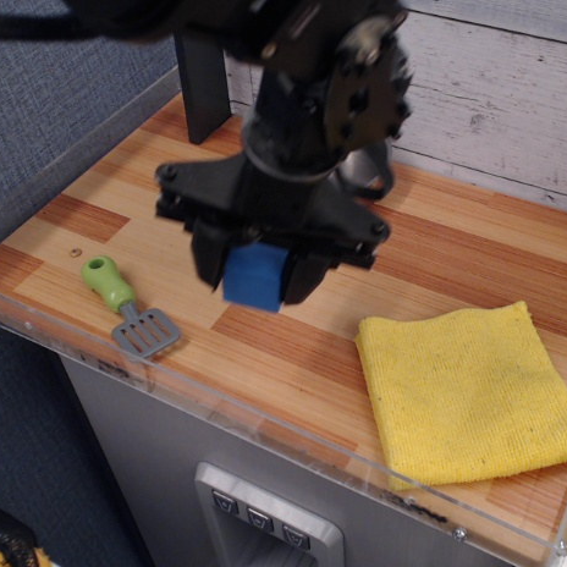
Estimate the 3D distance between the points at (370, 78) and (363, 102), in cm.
2.6
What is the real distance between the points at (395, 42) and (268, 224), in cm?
11.2
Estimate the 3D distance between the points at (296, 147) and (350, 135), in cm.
2.0
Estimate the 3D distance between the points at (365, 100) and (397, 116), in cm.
2.2
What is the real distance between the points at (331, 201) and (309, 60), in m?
0.12
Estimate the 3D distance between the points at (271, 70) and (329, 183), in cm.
12.5
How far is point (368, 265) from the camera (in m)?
0.34
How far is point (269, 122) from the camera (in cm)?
27.0
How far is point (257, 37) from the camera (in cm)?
19.8
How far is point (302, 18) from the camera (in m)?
0.19
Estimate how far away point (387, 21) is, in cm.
21.6
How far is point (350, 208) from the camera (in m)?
0.33
